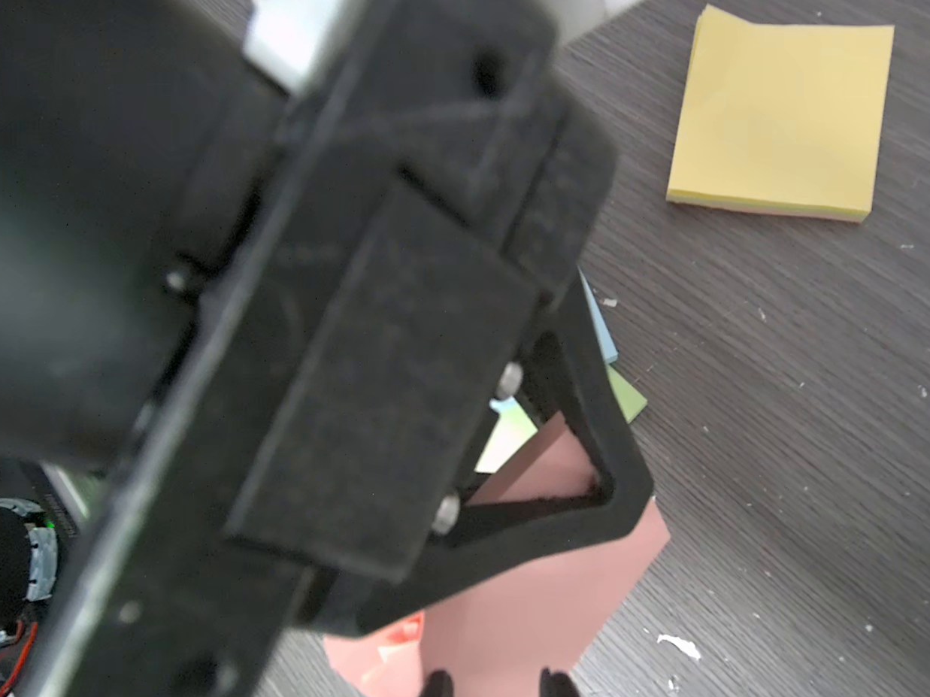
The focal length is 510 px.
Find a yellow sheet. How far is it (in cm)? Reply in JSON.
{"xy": [780, 128], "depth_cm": 20.3}
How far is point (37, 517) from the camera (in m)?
0.276
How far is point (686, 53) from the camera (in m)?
0.230
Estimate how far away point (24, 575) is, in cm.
26.2
